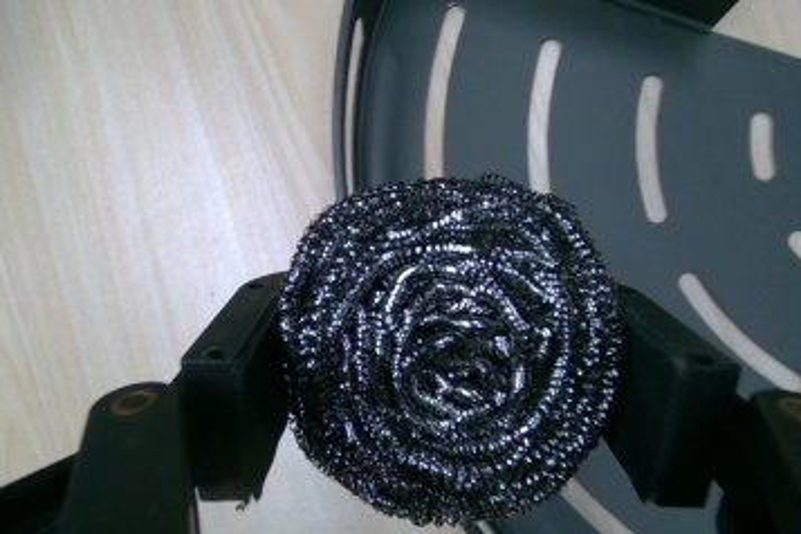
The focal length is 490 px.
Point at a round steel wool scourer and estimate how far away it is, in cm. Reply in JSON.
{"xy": [449, 319], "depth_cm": 6.8}
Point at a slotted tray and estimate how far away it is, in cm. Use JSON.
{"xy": [712, 261], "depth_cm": 17.8}
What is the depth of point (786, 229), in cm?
17.5
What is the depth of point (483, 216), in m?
0.070
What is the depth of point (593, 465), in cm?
17.8
